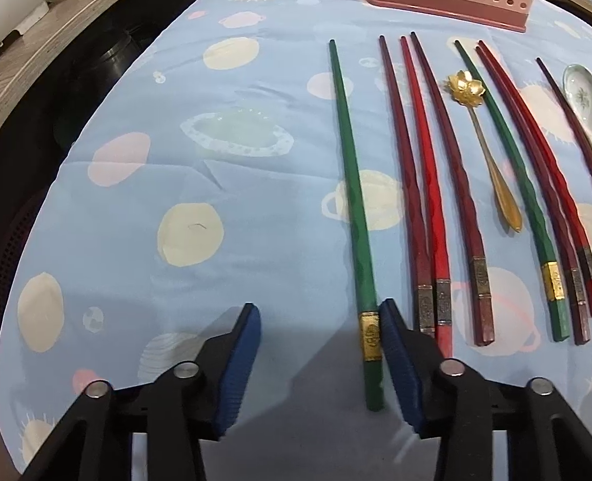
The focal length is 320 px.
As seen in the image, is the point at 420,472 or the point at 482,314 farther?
the point at 482,314

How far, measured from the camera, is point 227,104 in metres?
0.184

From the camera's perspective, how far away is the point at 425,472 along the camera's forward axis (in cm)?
9.4

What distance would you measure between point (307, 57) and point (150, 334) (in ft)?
0.664

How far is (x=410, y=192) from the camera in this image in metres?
0.145

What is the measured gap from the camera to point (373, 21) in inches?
8.75

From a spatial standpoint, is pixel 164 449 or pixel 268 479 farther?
pixel 268 479

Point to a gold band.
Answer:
(370, 336)

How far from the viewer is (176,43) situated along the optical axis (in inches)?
9.08

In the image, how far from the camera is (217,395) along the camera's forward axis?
7.3 centimetres

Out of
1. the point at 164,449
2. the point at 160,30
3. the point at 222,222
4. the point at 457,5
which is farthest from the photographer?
the point at 160,30

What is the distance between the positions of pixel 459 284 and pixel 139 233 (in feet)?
0.516

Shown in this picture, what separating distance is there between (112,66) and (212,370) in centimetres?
50.0

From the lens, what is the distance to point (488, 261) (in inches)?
5.05

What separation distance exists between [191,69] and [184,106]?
0.046 metres

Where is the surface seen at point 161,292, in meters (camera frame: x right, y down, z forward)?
(-0.062, 0.024, 0.136)

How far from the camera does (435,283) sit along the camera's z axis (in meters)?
0.125

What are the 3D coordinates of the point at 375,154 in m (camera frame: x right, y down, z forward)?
(0.042, -0.045, 0.158)

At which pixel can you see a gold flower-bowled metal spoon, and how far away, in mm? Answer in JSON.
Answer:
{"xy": [486, 140], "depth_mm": 158}
